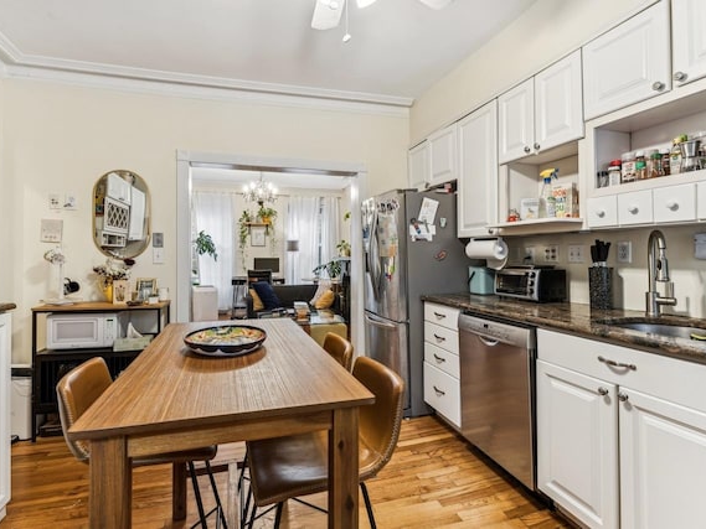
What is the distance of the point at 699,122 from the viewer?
68.1 inches

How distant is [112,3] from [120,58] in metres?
0.67

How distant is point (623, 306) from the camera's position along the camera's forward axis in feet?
6.74

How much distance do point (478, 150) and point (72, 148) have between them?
119 inches

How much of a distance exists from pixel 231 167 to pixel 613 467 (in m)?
3.19

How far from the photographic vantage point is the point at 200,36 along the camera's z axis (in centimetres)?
249

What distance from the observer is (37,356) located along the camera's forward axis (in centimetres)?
257

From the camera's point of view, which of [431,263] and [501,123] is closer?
[501,123]

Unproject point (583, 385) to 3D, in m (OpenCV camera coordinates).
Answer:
(0.95, 0.50, 1.62)

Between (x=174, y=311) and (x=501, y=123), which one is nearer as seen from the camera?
(x=501, y=123)

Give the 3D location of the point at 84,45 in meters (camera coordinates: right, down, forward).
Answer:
(-1.82, -1.49, 2.56)

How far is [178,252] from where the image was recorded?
308cm

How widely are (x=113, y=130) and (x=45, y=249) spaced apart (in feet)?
3.42

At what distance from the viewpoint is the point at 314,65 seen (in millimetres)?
2896

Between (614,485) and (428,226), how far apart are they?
187 cm

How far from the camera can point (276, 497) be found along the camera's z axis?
1119 millimetres

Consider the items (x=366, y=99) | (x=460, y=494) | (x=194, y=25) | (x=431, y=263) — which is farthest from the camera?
(x=366, y=99)

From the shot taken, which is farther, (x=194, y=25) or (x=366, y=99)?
(x=366, y=99)

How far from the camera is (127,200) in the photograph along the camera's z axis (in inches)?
117

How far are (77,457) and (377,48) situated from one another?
111 inches

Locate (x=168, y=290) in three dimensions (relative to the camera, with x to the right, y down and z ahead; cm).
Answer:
(-148, 21, 303)

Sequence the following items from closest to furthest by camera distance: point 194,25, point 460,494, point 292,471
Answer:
point 292,471, point 460,494, point 194,25

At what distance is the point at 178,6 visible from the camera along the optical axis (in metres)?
2.20
